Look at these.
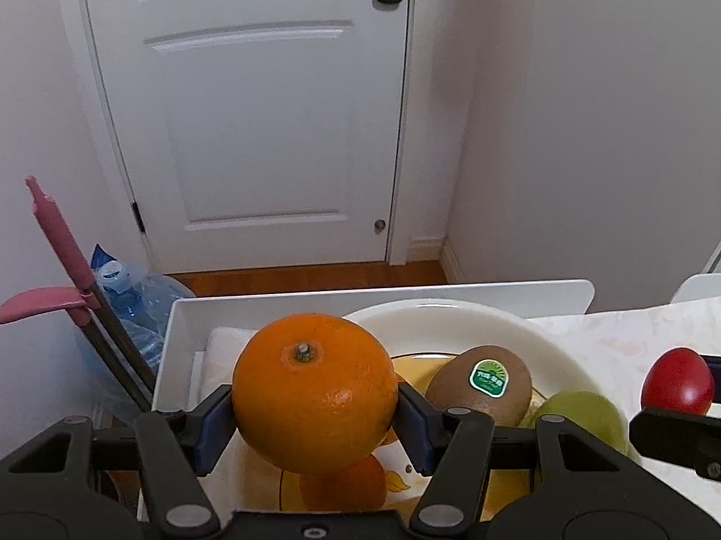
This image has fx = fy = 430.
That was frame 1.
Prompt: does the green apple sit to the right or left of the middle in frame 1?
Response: right

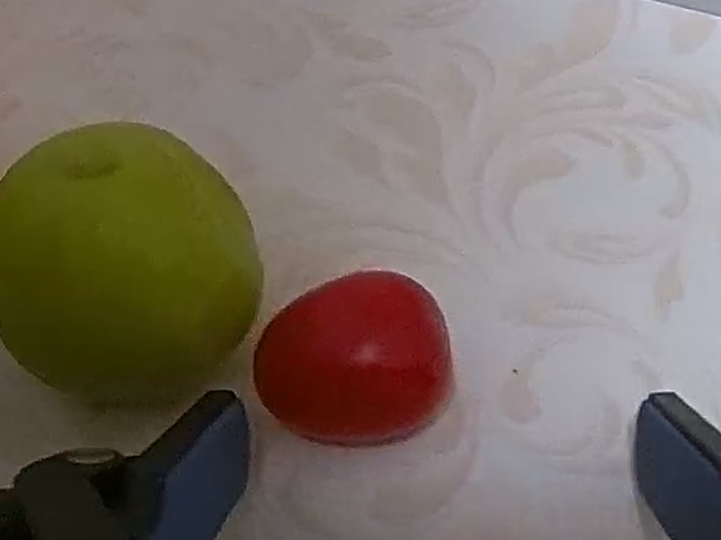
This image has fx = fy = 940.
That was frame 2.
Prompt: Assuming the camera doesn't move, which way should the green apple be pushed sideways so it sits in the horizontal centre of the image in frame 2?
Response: right

